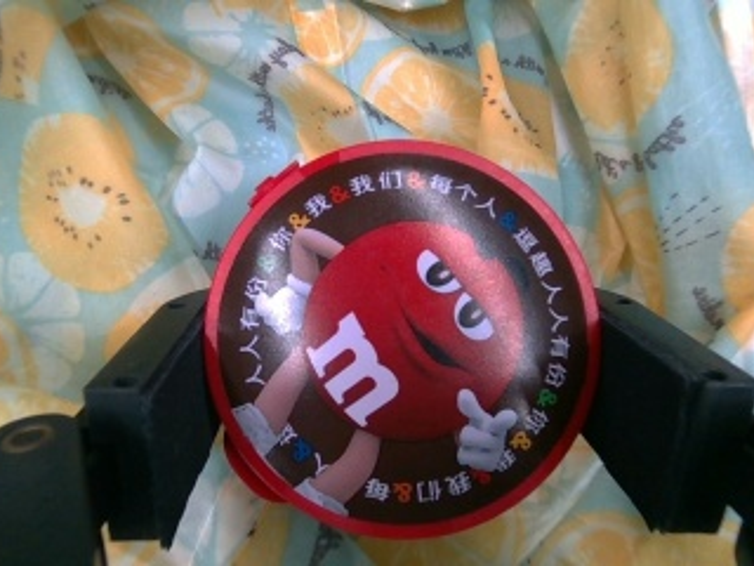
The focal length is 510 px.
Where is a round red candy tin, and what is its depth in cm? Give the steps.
Pixel: (401, 319)
Edge pixels: (401, 142), (401, 536)
Apparent size = 536 - 142 = 394 px
Actual size ~ 6.1 cm
Depth = focal length * actual size / apparent size = 510 * 6.1 / 394 = 7.9 cm
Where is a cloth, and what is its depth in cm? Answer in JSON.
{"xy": [74, 128], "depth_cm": 12.5}
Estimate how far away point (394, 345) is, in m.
0.080
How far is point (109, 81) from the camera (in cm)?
15.8
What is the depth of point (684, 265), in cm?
13.5
